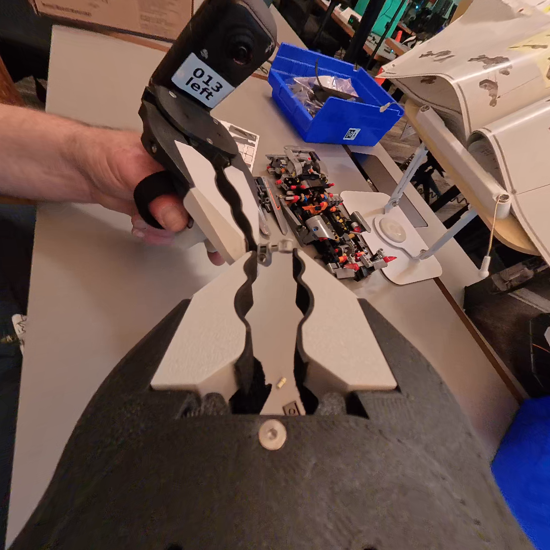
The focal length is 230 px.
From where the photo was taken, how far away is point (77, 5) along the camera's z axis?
42.4 cm

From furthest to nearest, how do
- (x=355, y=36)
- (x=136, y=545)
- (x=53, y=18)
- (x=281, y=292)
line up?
(x=355, y=36)
(x=53, y=18)
(x=281, y=292)
(x=136, y=545)

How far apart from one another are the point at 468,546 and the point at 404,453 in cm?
1.3

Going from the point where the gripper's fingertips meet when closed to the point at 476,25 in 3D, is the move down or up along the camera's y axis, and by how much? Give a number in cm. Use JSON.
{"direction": "up", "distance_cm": 39.1}

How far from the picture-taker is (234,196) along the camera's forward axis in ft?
0.593

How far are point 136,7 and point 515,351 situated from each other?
37.45 inches

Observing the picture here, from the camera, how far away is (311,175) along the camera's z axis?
0.418m

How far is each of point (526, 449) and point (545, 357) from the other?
15.5cm

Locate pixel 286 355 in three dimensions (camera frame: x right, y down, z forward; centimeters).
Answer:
(1.4, 9.5, 27.2)

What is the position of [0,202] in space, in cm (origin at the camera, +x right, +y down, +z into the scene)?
(-49.9, -13.3, 42.0)

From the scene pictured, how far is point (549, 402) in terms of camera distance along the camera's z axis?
1.078 feet

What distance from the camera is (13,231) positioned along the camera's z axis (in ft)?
0.955

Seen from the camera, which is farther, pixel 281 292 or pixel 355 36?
pixel 355 36

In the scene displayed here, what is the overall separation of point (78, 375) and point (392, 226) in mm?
526

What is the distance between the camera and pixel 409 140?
298.0 cm

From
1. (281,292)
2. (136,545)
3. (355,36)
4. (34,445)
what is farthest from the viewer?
(355,36)

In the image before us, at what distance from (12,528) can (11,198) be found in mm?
512

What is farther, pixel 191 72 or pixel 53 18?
pixel 53 18

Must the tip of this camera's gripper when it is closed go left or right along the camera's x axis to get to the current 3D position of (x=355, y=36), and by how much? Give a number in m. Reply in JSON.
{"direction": "right", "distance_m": 0.293}

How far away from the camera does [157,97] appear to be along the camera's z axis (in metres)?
0.158

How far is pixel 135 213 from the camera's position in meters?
0.215

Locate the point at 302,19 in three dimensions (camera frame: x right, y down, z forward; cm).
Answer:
(22.8, -210.9, 190.6)

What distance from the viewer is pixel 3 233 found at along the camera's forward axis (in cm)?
28.5

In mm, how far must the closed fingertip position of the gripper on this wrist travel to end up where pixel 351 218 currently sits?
282

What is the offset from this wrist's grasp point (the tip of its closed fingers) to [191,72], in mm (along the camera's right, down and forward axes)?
(-62, -135, 18)

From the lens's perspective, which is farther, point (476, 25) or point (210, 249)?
point (476, 25)

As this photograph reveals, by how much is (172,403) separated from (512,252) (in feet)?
4.429
